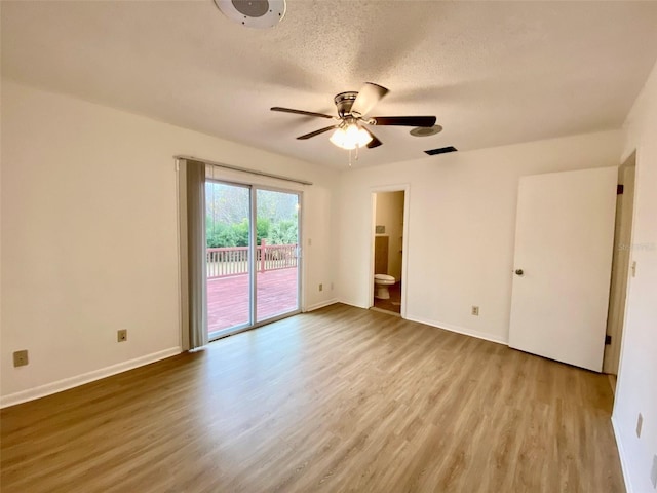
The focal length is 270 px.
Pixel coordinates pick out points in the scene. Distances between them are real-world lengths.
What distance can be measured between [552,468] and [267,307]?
337 centimetres

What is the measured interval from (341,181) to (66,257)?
3713mm

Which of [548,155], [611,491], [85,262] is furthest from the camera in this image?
[548,155]

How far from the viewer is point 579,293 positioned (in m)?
2.67

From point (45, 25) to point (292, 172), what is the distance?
8.86ft

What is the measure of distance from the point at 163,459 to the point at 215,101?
8.11 ft

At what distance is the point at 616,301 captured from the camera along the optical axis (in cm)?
256

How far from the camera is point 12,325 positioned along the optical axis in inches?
78.2

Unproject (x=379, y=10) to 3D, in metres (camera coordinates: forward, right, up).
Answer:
(1.22, 0.23, 1.07)

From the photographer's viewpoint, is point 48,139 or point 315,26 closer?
point 315,26

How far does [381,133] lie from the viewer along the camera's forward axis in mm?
2779

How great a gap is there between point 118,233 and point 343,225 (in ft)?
10.5

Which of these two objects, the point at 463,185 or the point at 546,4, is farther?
the point at 463,185

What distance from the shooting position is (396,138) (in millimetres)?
2928

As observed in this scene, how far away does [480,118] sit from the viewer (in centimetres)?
241

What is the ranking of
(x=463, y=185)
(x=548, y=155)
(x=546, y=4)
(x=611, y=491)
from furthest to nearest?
(x=463, y=185) → (x=548, y=155) → (x=611, y=491) → (x=546, y=4)

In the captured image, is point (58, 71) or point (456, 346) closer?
point (58, 71)

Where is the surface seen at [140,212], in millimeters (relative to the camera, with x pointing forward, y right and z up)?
(2564, -1793, 327)

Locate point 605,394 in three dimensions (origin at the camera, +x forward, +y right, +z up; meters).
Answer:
(2.26, 2.32, -1.24)

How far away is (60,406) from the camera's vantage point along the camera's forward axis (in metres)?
2.01

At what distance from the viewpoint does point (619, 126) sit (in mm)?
2508

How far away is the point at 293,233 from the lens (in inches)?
164

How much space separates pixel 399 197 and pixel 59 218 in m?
5.66
